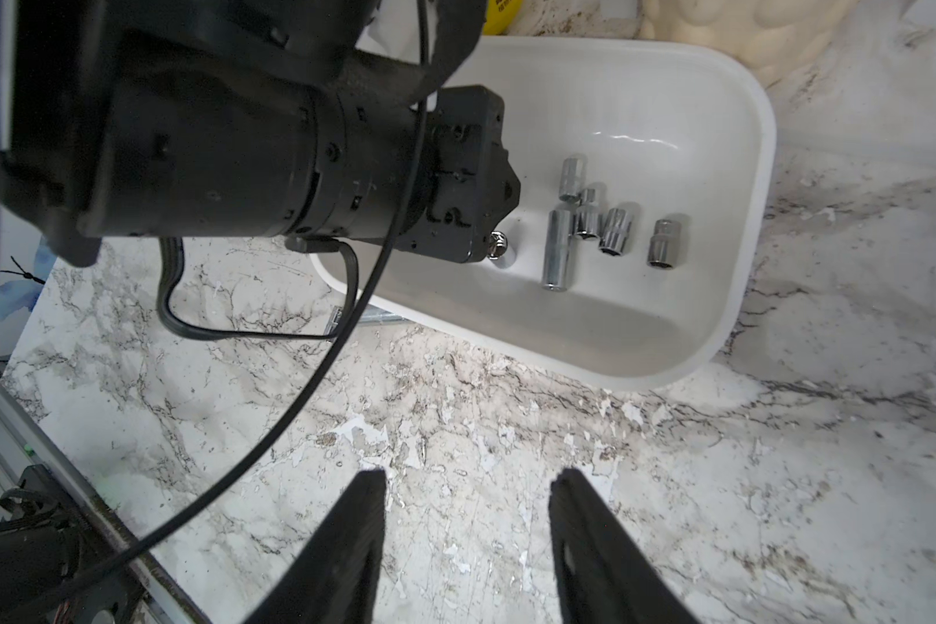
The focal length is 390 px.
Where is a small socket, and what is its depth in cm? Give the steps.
Pixel: (668, 229)
Edge pixels: (661, 268), (667, 219)
Apparent size = √((667 - 661)² + (268 - 219)²) = 49 px
Real size ≈ 2.7 cm
Distance from the camera = focal length × real size / apparent size = 390 × 2.7 / 49 = 21.5 cm
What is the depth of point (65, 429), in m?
0.402
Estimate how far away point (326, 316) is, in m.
0.315
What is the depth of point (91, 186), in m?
0.080
